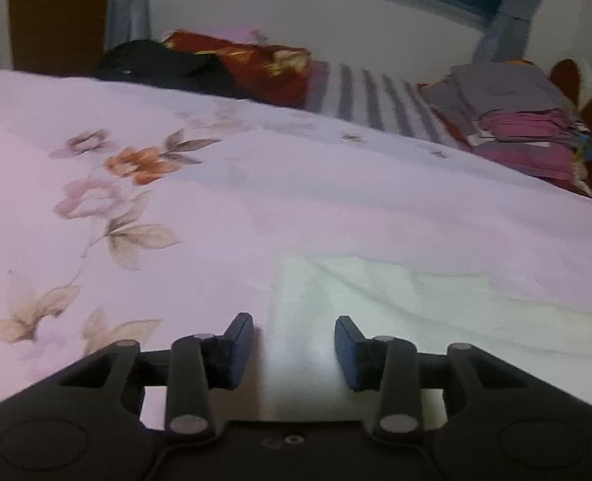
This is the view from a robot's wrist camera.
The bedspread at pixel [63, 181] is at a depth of 0.217 m.
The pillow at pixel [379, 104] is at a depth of 1.185 m.
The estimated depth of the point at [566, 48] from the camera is 1.192 m.
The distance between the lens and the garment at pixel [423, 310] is 0.195 m.
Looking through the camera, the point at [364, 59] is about 1.498 m away.
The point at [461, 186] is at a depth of 0.305 m.
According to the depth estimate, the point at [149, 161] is 0.248 m from the camera.
